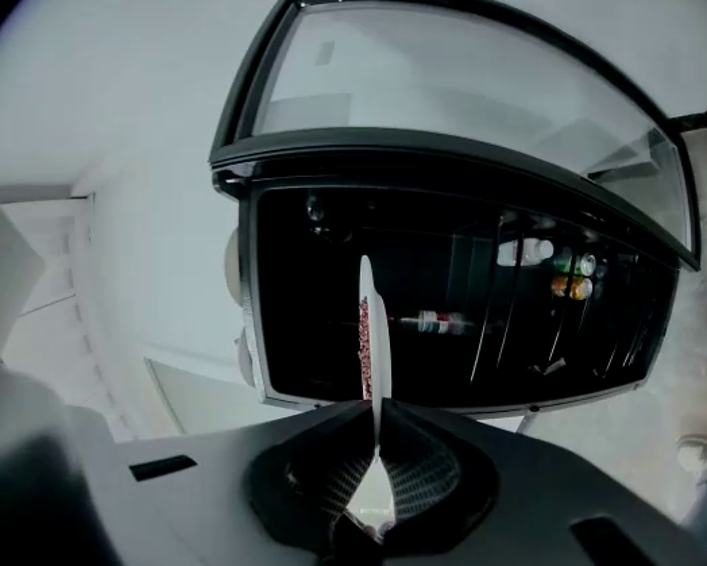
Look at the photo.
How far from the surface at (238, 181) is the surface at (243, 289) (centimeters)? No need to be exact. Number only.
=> 15
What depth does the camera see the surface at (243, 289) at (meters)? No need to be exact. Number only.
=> 0.29
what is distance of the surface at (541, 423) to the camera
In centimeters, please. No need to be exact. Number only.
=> 60
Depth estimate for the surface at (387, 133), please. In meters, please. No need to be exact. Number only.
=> 0.17
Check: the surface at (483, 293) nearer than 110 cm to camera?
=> yes
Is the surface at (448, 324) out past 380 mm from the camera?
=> yes
